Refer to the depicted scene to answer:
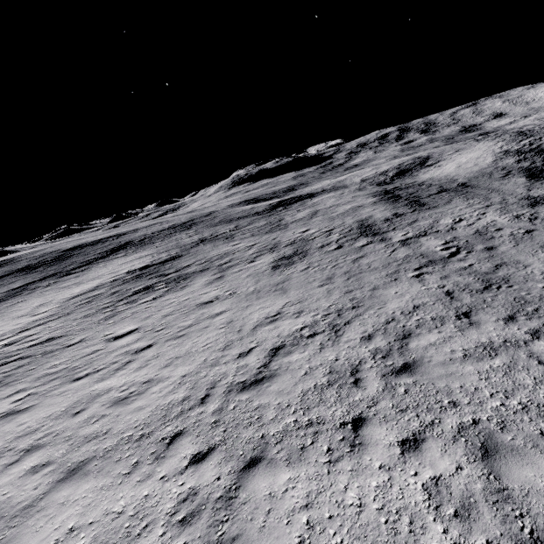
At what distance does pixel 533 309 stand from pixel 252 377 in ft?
28.9

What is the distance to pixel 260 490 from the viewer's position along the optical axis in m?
4.79

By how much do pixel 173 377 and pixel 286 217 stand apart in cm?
3187

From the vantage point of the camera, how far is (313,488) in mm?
4647

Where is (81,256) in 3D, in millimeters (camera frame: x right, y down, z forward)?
(-33567, -2780, 49132)

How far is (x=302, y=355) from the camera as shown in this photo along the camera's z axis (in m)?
8.88

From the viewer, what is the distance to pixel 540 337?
23.9ft

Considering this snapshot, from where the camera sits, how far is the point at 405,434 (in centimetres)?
530

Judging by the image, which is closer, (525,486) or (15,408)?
(525,486)

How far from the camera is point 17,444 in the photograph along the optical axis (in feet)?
24.8

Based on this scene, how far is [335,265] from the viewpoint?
17300 millimetres

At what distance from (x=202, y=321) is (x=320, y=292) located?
596cm

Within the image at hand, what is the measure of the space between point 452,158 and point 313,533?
58.5 metres

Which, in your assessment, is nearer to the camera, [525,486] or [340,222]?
[525,486]

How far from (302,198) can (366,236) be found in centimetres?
3412

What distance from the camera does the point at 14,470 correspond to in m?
6.58

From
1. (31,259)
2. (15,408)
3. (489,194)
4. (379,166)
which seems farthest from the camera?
(379,166)

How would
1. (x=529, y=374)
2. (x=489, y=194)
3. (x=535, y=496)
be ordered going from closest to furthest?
1. (x=535, y=496)
2. (x=529, y=374)
3. (x=489, y=194)

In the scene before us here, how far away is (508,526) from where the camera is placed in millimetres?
3636

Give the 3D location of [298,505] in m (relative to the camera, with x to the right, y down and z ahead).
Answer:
(0.42, 3.68, 4.42)

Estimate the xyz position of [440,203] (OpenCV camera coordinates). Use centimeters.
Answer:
(1558, -633, 2605)

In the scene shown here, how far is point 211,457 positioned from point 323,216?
30045 mm

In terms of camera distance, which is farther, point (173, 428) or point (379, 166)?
point (379, 166)
